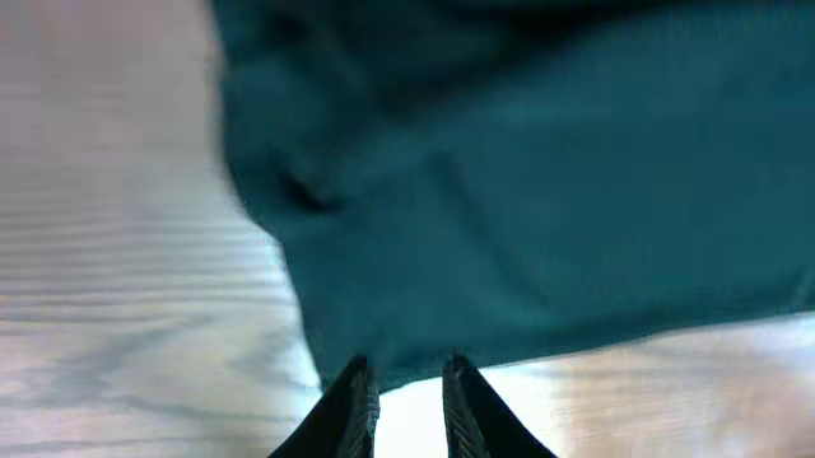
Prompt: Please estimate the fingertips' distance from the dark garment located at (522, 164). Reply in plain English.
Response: Around 13.2 centimeters, I'd say.

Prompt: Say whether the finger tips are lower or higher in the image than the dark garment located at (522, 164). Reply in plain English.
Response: In the image, the finger tips appear lower than the dark garment located at (522, 164).

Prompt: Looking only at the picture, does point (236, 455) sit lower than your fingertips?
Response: Yes.

